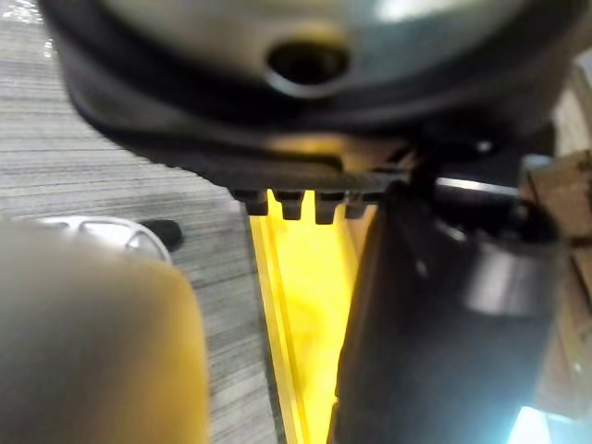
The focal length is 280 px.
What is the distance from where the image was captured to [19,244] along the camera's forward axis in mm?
99

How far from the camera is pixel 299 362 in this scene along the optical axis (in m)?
0.444

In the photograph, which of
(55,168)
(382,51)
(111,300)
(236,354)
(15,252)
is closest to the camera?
(382,51)

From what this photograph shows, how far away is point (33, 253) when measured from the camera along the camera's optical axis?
0.096 metres

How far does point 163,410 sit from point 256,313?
594mm

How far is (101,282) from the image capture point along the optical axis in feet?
0.218

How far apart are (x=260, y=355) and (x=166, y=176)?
1.439ft

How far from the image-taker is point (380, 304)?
55mm

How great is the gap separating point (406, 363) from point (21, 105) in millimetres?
695

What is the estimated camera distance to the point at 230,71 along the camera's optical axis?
0.043 meters

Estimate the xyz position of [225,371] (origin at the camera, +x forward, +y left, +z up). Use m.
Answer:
(0.591, 0.176, -0.285)

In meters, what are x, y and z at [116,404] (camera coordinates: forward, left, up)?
(0.078, 0.055, -0.048)

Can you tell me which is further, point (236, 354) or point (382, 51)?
point (236, 354)

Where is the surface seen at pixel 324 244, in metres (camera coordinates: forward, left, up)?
(0.483, -0.029, -0.013)

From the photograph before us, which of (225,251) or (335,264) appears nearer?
(335,264)

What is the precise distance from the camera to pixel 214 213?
600 millimetres

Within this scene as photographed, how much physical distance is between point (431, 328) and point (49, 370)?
0.314 feet

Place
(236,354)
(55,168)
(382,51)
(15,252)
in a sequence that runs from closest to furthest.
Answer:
(382,51)
(15,252)
(55,168)
(236,354)

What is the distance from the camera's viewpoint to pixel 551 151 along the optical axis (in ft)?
0.185

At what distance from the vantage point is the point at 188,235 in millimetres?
573

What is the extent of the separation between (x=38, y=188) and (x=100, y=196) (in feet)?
0.291
